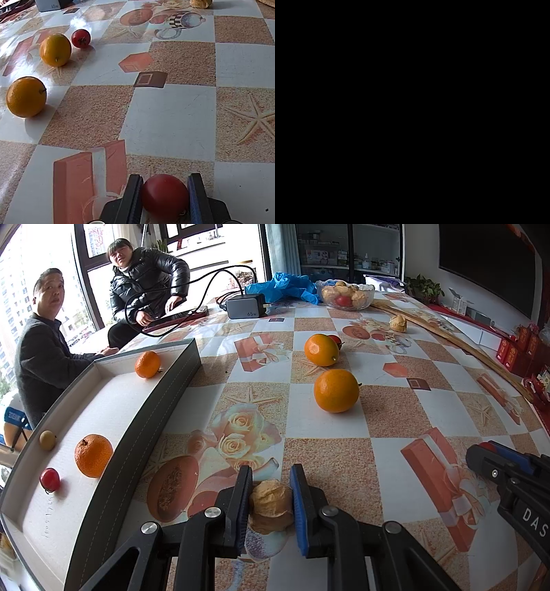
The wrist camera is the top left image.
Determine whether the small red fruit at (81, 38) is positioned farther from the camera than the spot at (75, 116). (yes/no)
Yes.
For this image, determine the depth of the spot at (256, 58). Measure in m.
Roughly 0.192 meters.
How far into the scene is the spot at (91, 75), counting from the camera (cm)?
I'd say 21.8 centimeters.
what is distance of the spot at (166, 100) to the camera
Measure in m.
0.175 meters from the camera.
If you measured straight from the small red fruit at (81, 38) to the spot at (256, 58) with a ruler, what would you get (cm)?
About 17.7 centimeters.
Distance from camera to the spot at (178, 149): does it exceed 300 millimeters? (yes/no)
No.
